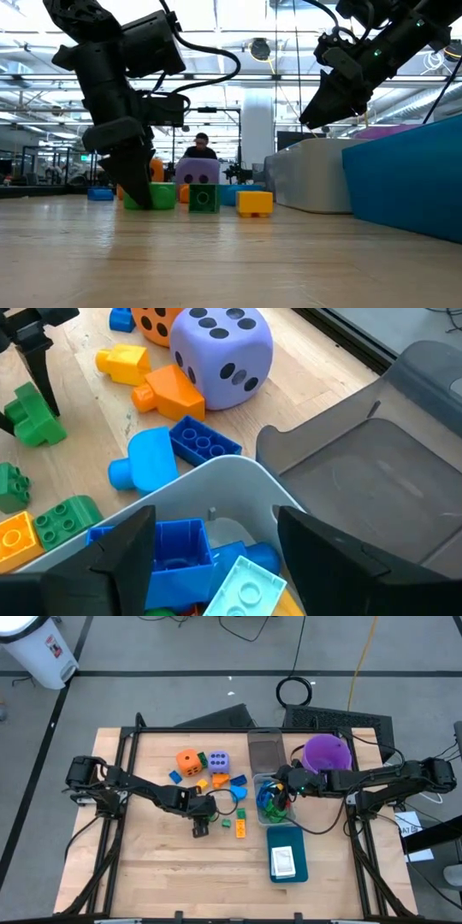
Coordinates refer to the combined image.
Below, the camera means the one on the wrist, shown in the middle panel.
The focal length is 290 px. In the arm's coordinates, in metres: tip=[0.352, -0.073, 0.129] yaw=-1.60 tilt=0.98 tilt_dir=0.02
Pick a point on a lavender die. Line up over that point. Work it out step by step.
Lavender die: at (222, 352)
Where the gripper would land: (218, 573)
Offset right in the picture: about 0.013 m
Offset up in the picture: about 0.174 m
Picture right, in the arm's axes = (cos(yaw), sin(yaw)) = (cos(-1.60), sin(-1.60)) = (-0.029, -1.000)
Picture up, in the arm's axes = (-sin(yaw), cos(yaw)) = (1.000, -0.029)
Move = offset right * picture right + offset up * picture up = 0.013 * (-0.029, -1.000) + 0.174 * (1.000, -0.029) = (0.174, -0.018) m
Goal = tip + move = (0.352, -0.073) + (0.174, -0.018) = (0.526, -0.091) m
Length of the move = sqrt(0.174^2 + (-0.018)^2) = 0.175 m
Lined up already (within 0.02 m)? 0.175 >= 0.02, so no
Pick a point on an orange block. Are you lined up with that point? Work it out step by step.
Orange block: at (168, 395)
Where the gripper would land: (218, 573)
Offset right in the picture: about -0.039 m
Offset up in the picture: about 0.171 m
Picture right, in the arm's axes = (cos(yaw), sin(yaw)) = (cos(-1.60), sin(-1.60)) = (-0.029, -1.000)
Picture up, in the arm's axes = (-sin(yaw), cos(yaw)) = (1.000, -0.029)
Move = offset right * picture right + offset up * picture up = -0.039 * (-0.029, -1.000) + 0.171 * (1.000, -0.029) = (0.172, 0.034) m
Goal = tip + move = (0.352, -0.073) + (0.172, 0.034) = (0.524, -0.039) m
Length of the move = sqrt(0.172^2 + 0.034^2) = 0.175 m
Lined up (within 0.02 m)? 0.175 >= 0.02, so no
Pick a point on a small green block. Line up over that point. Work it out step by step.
Small green block: at (4, 483)
Where the gripper would land: (218, 573)
Offset right in the picture: about -0.170 m
Offset up in the picture: about 0.076 m
Picture right, in the arm's axes = (cos(yaw), sin(yaw)) = (cos(-1.60), sin(-1.60)) = (-0.029, -1.000)
Picture up, in the arm's axes = (-sin(yaw), cos(yaw)) = (1.000, -0.029)
Move = offset right * picture right + offset up * picture up = -0.170 * (-0.029, -1.000) + 0.076 * (1.000, -0.029) = (0.081, 0.168) m
Goal = tip + move = (0.352, -0.073) + (0.081, 0.168) = (0.433, 0.095) m
Length of the move = sqrt(0.081^2 + 0.168^2) = 0.187 m
Lined up already (within 0.02 m)? 0.187 >= 0.02, so no
